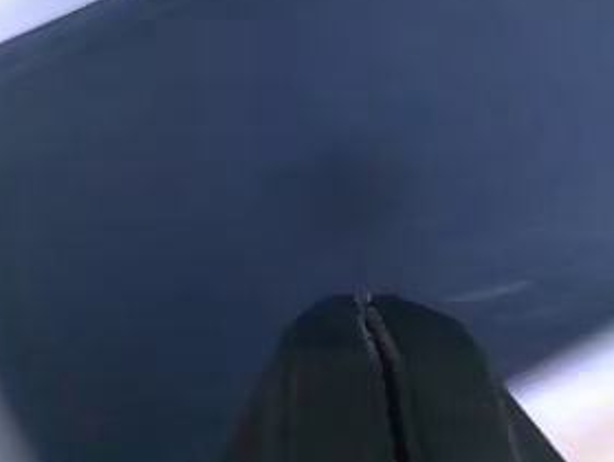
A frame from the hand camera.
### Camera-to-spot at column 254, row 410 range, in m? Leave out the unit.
0.072

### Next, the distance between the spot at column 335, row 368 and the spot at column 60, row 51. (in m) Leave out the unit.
0.051

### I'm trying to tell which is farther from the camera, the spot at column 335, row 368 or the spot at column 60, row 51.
spot at column 60, row 51

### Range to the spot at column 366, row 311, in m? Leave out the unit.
0.084

